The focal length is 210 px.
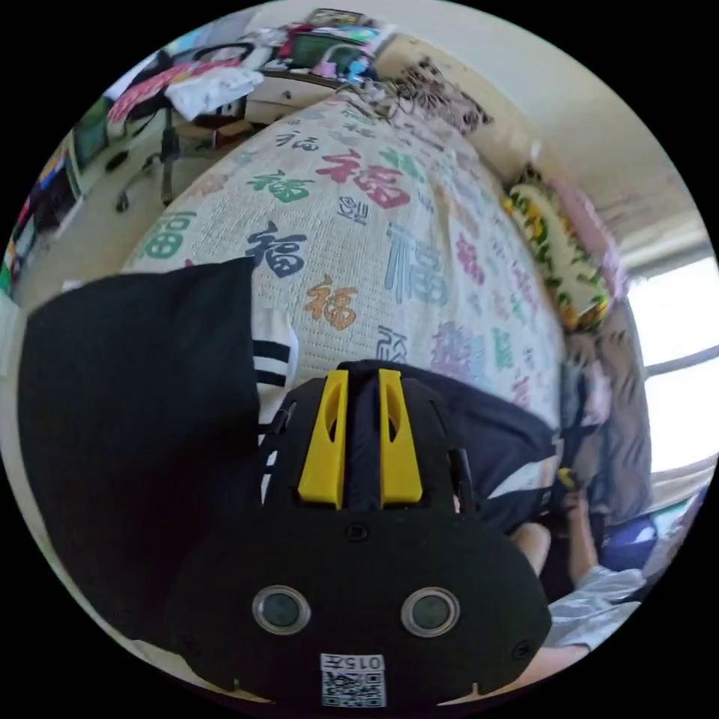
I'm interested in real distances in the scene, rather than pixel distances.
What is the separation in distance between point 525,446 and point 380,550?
1.735 feet

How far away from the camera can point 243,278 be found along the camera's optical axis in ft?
0.363

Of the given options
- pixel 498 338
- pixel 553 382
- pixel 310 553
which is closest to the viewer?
pixel 310 553

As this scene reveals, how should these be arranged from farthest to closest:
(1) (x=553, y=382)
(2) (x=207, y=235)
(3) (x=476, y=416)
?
(1) (x=553, y=382) → (3) (x=476, y=416) → (2) (x=207, y=235)

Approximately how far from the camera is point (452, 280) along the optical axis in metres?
0.349

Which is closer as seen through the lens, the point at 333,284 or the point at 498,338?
the point at 333,284

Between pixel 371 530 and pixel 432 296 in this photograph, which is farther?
pixel 432 296

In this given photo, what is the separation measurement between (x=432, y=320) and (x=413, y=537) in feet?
0.983

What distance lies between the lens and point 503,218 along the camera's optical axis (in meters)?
0.653

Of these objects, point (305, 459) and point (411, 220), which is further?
point (411, 220)

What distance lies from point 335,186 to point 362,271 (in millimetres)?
180

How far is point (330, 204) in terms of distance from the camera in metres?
0.258

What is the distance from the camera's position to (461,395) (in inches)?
11.65

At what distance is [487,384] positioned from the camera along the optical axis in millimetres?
352

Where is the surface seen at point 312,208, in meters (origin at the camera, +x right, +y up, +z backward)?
(-0.073, 0.225, -0.244)

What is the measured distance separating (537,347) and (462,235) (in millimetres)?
413

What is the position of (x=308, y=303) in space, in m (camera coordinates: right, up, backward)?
(-0.061, 0.070, -0.222)

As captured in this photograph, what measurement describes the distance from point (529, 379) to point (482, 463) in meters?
0.310

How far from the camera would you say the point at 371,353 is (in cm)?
24.6

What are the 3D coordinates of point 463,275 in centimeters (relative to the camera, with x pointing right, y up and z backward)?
(19.8, 18.4, -37.1)

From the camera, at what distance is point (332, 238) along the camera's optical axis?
24.8cm

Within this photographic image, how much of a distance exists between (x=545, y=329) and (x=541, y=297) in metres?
0.177

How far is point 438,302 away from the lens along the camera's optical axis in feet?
1.047
